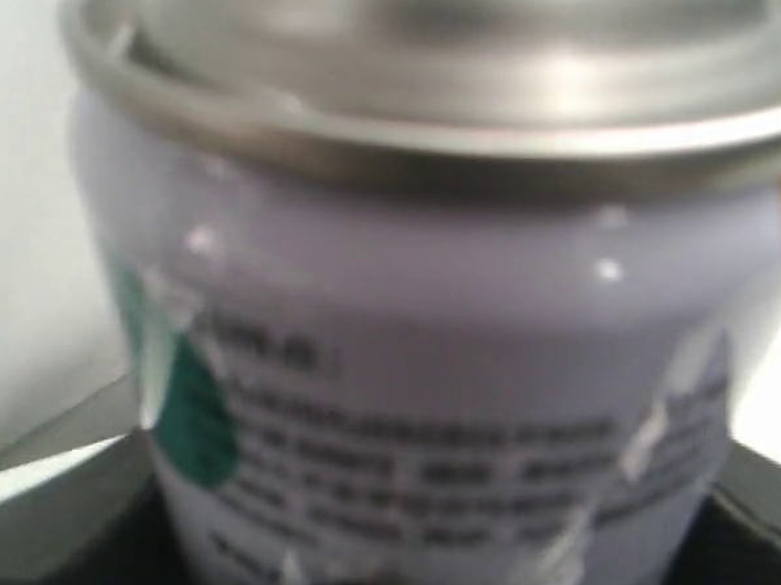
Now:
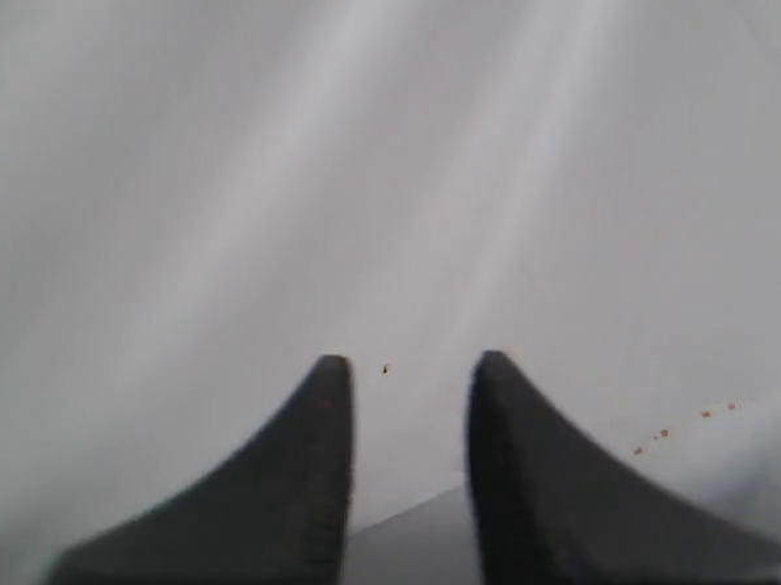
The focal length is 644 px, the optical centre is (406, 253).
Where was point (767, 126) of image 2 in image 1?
out of view
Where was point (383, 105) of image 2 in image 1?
out of view
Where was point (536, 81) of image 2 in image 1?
out of view
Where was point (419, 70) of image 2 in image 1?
out of view
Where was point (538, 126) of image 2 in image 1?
out of view
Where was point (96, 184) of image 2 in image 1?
out of view
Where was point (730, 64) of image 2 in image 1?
out of view
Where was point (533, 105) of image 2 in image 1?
out of view
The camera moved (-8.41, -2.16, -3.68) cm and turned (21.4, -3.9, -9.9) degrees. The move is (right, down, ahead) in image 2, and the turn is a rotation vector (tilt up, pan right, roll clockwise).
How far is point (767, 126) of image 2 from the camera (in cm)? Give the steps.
In image 1: out of view, so can't triangulate
Depth ≈ 49.0 cm
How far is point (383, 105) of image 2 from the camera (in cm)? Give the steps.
In image 1: out of view, so can't triangulate
Depth ≈ 44.0 cm
